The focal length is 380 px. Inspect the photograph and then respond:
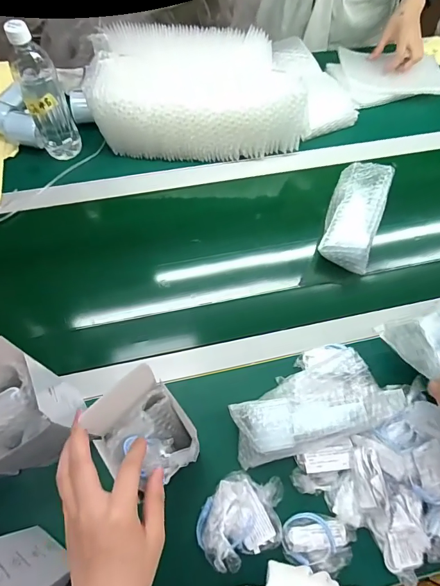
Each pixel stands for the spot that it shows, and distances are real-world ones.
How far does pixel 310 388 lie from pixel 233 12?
4.677 ft

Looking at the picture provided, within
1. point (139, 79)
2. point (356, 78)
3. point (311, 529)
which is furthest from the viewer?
point (356, 78)

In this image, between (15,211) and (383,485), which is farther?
(15,211)

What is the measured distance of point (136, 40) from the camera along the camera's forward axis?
67.9 cm

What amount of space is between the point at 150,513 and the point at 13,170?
25.20 inches

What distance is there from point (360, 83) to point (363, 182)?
0.30m

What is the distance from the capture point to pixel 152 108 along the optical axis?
62.1 cm

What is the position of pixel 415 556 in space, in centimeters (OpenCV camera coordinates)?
(23.4, 31.4, 45.2)

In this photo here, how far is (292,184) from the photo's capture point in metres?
1.10

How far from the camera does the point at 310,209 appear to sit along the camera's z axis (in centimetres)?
114.2

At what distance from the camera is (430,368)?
487mm

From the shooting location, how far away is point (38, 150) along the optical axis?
0.71 meters

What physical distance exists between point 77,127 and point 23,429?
57.4 cm

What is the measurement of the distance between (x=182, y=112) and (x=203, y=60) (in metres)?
0.13

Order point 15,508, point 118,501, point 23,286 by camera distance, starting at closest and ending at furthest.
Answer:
point 118,501
point 15,508
point 23,286

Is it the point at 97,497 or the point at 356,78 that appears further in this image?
the point at 356,78

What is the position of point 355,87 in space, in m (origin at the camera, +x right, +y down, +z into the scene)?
(0.287, -0.434, 0.802)

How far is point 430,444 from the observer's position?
1.603 feet

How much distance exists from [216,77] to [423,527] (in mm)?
743

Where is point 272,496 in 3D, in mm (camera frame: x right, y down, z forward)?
(68, 261, 486)

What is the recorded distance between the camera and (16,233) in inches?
37.75

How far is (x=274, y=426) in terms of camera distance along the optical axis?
0.46 meters

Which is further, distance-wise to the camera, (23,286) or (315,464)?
(23,286)
